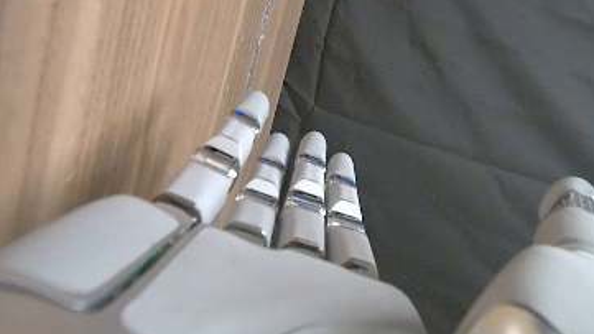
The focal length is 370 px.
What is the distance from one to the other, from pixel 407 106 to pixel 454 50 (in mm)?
129

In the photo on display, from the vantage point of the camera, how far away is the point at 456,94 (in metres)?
0.642

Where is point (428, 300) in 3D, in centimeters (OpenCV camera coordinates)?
(26.4, 24.5, 70.0)

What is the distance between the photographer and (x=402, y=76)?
2.087 ft

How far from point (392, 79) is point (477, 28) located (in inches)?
7.20

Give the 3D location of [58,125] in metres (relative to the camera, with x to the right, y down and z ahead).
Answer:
(-0.079, -0.013, 0.136)

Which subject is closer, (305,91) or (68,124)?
(68,124)

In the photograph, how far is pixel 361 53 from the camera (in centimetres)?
63.0

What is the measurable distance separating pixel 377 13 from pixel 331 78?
131 millimetres

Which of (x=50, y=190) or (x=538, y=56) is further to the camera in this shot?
(x=538, y=56)

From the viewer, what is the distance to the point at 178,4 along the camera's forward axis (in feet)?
0.625

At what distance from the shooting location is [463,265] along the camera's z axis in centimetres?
68.9

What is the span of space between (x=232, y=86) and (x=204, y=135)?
58mm

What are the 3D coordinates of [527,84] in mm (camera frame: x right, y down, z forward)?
(441, -146, 642)

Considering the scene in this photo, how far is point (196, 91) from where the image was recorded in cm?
24.8

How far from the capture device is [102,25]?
142 millimetres

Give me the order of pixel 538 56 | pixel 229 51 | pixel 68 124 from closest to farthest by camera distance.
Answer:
pixel 68 124 → pixel 229 51 → pixel 538 56

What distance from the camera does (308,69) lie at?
2.077ft

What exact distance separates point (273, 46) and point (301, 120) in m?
0.209

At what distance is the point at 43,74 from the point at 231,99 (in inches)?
8.36

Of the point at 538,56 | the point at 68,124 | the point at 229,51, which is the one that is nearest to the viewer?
the point at 68,124

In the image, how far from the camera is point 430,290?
2.285 feet
